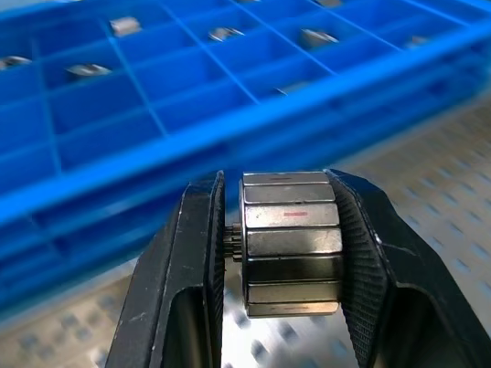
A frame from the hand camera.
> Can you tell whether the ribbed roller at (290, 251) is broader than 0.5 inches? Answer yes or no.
yes
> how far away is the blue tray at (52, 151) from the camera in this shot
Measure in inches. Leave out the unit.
7.7
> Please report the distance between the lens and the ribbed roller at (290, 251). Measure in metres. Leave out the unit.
0.076
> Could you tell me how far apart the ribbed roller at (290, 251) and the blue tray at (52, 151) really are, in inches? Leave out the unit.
6.5
